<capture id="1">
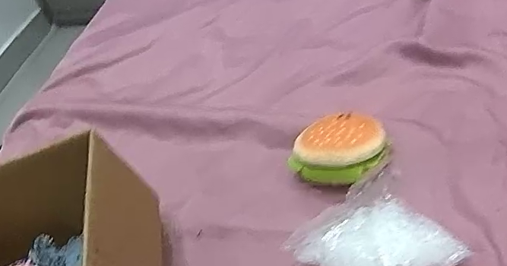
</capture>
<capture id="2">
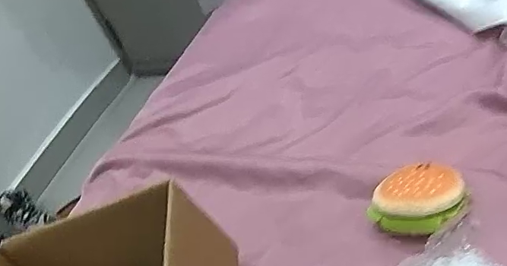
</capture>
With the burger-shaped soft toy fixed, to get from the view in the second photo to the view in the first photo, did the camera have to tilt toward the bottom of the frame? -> Yes.
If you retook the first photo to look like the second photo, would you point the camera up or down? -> Up.
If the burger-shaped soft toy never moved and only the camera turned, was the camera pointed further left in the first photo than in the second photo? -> No.
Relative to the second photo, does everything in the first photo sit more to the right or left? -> Left.
